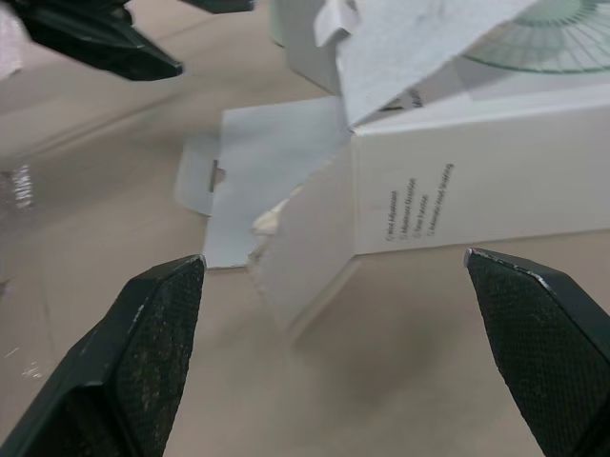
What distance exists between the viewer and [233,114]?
0.295m

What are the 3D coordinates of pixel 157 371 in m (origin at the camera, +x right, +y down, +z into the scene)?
(-0.027, 0.025, 0.068)

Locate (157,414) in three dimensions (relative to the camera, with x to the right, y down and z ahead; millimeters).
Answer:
(-27, 33, 68)

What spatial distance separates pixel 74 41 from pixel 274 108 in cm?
15.2

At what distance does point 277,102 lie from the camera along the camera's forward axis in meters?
0.299

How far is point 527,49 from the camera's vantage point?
0.133 meters

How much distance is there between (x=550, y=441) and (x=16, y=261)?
28.9 centimetres

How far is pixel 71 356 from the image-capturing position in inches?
2.29

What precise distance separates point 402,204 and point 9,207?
0.923 ft

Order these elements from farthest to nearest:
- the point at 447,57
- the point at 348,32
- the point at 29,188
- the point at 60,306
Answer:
the point at 29,188 > the point at 60,306 > the point at 348,32 > the point at 447,57

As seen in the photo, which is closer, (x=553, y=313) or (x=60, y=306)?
(x=553, y=313)

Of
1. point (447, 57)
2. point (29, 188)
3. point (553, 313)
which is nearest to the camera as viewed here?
point (553, 313)

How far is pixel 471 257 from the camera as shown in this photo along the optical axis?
102 millimetres

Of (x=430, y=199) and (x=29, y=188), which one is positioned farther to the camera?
(x=29, y=188)

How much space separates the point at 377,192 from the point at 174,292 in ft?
0.319

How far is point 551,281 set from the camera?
70 millimetres

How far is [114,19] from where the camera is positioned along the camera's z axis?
16.0cm

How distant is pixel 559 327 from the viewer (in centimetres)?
6.5

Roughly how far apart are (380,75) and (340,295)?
0.359 ft

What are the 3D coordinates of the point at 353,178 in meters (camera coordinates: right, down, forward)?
(0.018, -0.021, 0.143)

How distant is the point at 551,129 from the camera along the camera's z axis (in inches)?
4.98

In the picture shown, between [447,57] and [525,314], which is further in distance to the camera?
[447,57]

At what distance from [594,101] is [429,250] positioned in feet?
0.333
